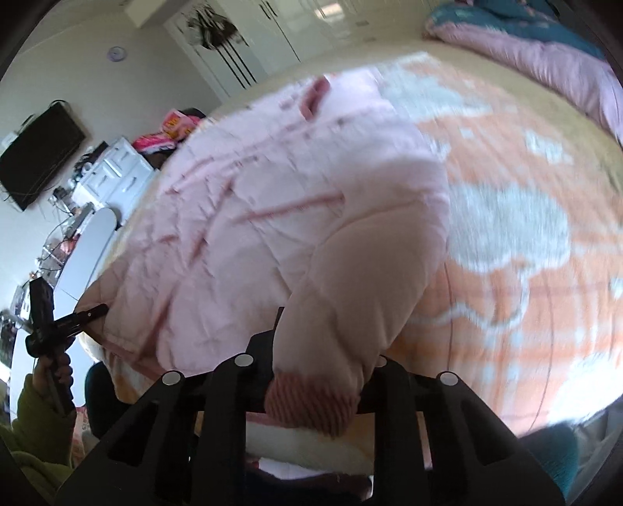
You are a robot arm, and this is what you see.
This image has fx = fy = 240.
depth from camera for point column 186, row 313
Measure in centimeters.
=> Roughly 20.3 centimeters from the viewpoint.
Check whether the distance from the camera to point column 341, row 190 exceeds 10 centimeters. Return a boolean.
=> true
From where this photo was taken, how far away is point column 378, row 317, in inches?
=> Looks like 3.2 inches.
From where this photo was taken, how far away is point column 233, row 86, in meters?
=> It's roughly 2.662 meters from the lens.
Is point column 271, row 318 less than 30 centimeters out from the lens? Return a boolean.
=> true
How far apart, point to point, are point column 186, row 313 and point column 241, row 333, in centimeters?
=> It's about 8.3 centimeters.
